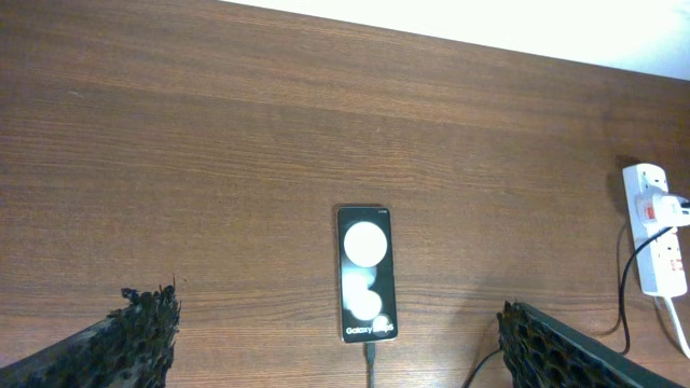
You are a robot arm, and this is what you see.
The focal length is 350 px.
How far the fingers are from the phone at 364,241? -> 36 centimeters
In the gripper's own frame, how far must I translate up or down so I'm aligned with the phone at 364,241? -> 18 centimeters down
